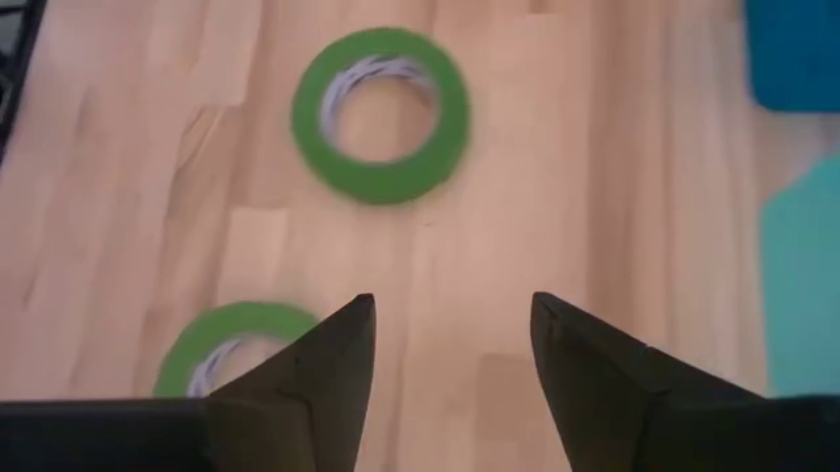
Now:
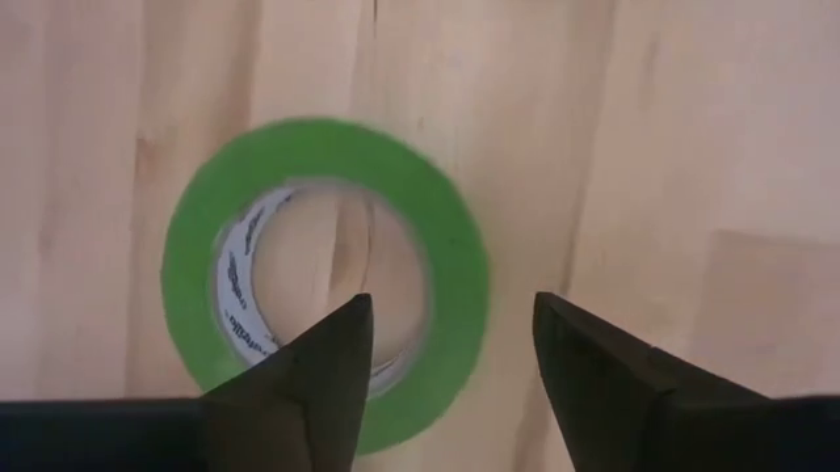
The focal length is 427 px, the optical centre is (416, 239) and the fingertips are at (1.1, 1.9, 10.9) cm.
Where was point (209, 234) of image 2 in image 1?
[185, 369]
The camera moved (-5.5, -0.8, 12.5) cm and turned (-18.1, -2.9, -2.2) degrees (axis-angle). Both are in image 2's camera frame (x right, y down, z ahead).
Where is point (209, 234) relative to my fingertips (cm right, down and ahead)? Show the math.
In image 1: (185, 369)
Lens distortion: small, but there's too little parallax to triangulate reliably
Estimated depth: about 15.0 cm
Right of the camera = (x - centre x) * depth / focal length = (209 - 416) * 15.0 / 427 = -7.3 cm
Down from the camera = (y - centre y) * depth / focal length = (234 - 239) * 15.0 / 427 = -0.2 cm
From the fingertips = (right, down, depth) - fingertips = (-7.3, -0.2, 15.0) - (1.1, 1.9, 10.9) = (-8.4, -2.1, 4.1) cm
Between the fingers? no
